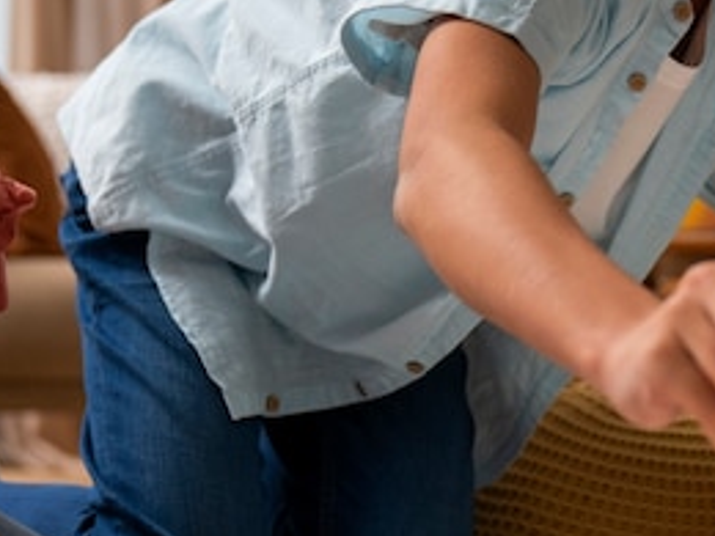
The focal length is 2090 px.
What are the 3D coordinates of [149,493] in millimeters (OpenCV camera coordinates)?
(-163, 177, 1637)

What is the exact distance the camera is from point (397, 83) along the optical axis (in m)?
1.24

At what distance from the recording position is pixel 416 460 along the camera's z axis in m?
1.69

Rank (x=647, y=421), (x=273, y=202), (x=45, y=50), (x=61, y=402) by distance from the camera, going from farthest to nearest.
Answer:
(x=45, y=50) > (x=61, y=402) > (x=273, y=202) > (x=647, y=421)

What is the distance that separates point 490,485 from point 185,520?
310mm

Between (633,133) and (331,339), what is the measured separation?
0.28 metres

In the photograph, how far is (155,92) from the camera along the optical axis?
5.53 feet

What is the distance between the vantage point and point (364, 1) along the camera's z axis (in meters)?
1.22

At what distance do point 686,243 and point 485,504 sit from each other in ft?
5.35

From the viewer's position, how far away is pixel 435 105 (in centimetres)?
110

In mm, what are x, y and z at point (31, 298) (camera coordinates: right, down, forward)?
(-474, 44, 3040)

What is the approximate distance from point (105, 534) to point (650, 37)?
598 millimetres

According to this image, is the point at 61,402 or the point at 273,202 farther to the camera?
the point at 61,402

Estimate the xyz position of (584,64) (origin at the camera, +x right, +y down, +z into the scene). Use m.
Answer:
(0.15, -0.14, 1.40)

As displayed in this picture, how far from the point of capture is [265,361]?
1.65 meters

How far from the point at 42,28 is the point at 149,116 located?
2579 millimetres

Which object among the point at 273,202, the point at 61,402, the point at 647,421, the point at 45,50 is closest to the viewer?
the point at 647,421

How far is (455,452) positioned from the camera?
1718 millimetres

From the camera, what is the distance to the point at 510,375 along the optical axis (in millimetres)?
1751

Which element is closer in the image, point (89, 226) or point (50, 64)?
point (89, 226)

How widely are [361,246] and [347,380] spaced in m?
0.13

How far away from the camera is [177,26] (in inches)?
68.0
